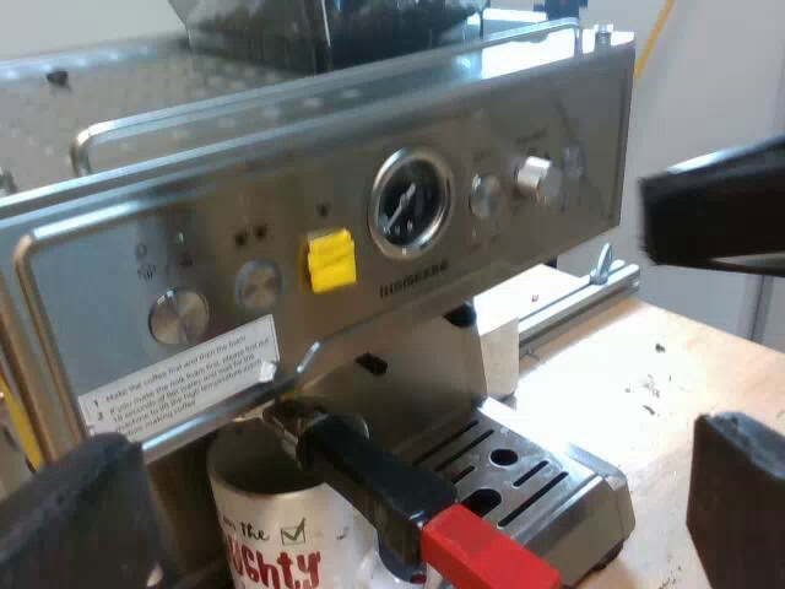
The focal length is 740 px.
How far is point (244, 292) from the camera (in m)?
0.25
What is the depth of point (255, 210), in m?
0.24
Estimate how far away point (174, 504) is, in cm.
39.5
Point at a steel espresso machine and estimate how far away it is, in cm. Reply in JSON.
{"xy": [265, 236], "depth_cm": 24.8}
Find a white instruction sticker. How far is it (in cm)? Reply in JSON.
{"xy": [156, 398], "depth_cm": 23.9}
